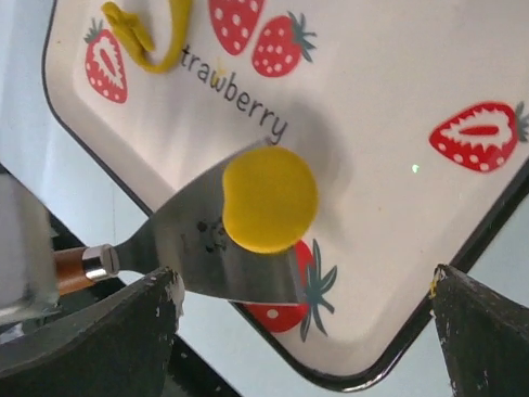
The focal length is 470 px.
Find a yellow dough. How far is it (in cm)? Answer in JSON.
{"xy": [269, 180], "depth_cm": 22.7}
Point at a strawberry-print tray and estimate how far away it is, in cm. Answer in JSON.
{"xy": [422, 72], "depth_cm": 21.5}
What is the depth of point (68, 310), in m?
0.41
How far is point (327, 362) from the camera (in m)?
0.26
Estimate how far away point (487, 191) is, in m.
0.20
